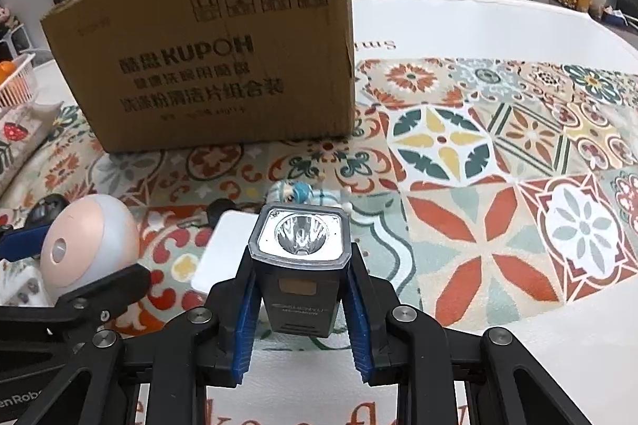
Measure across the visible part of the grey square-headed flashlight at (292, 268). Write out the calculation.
True size ≈ 2.5 cm
Edge pixels: (253, 265), (345, 274)
Size in the image = √((345 − 253)² + (274 − 265)²) = 92 px
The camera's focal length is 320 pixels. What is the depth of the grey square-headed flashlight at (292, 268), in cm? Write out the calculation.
Distance = focal length × true size / size in the image = 320 × 2.5 / 92 = 8.7 cm
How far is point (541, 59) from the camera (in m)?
0.320
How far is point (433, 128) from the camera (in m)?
0.246
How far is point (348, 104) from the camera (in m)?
0.222
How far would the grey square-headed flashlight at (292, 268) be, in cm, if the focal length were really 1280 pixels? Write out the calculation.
Distance = focal length × true size / size in the image = 1280 × 2.5 / 92 = 34.8 cm
